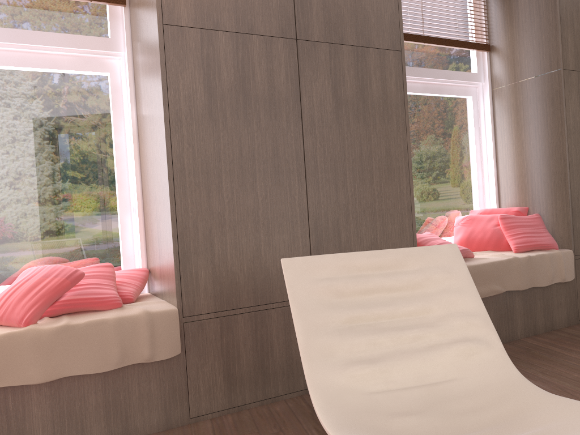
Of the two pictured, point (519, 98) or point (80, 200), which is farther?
point (519, 98)

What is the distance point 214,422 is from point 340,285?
3.28ft

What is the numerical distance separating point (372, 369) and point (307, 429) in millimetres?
709

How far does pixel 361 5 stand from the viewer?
2.75 meters

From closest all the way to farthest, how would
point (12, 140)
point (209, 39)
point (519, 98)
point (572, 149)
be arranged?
point (209, 39) < point (12, 140) < point (572, 149) < point (519, 98)

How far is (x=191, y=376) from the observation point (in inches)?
89.3

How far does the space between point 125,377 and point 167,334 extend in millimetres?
243

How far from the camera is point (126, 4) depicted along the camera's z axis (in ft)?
8.93

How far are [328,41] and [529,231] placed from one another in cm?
204

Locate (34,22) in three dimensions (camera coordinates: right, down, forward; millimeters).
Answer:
(-1326, -1012, 2604)

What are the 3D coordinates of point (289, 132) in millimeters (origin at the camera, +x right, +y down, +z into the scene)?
(-4, -426, 2526)

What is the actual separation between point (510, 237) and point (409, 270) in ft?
6.77

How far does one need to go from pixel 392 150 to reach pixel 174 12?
135 centimetres

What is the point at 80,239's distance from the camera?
8.98 feet

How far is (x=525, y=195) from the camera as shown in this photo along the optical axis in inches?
151

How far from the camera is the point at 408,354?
1649mm

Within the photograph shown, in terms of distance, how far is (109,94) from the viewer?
282 centimetres

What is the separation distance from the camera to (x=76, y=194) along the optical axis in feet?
8.97

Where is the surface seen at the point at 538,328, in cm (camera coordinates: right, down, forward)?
(166, 74, 335)

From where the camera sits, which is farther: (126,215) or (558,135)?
(558,135)

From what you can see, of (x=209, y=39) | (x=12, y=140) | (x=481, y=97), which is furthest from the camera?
(x=481, y=97)

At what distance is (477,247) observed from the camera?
12.0 ft

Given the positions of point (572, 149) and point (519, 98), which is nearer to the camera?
point (572, 149)
